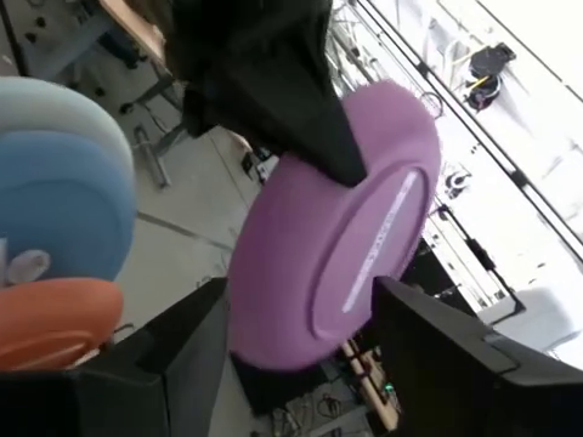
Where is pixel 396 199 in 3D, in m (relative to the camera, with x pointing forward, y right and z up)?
(0.221, 0.057, 0.010)

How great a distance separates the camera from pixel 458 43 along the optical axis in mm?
4021

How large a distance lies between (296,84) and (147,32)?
8.343 feet

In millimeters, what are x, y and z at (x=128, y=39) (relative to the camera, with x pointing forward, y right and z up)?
(2893, -1248, 1366)

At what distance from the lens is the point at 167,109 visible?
156.11 inches

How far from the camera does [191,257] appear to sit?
9.809ft

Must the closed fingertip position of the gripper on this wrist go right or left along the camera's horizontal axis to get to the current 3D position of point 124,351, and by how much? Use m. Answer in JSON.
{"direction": "left", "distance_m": 0.029}

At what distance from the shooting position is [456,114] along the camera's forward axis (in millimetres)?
3949

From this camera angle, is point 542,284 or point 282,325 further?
point 542,284

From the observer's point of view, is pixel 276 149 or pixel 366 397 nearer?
pixel 276 149

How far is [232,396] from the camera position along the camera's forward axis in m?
2.41

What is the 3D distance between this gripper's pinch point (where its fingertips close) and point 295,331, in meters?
0.10

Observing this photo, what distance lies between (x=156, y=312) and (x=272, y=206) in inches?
87.46

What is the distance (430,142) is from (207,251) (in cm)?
322.5

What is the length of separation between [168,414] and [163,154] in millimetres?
3536

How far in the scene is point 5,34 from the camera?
2.29 m

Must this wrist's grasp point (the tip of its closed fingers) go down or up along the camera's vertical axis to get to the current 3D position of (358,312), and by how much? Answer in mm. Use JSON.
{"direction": "down", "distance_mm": 43}

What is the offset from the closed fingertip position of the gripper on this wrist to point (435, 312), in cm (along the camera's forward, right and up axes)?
(-2.7, 2.7, 0.0)

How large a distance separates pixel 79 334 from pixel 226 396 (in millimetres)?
2274

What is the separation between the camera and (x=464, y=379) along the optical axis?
6.6 centimetres

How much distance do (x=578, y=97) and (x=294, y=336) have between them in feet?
13.80

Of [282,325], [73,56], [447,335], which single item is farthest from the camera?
[73,56]

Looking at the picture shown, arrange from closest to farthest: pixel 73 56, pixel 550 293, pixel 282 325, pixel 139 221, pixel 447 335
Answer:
1. pixel 447 335
2. pixel 282 325
3. pixel 73 56
4. pixel 139 221
5. pixel 550 293

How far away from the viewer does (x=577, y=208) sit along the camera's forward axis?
353.5 centimetres

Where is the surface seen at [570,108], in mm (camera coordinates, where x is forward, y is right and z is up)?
(3541, 2388, 947)

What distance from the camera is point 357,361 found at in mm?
2302

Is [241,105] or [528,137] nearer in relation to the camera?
[241,105]
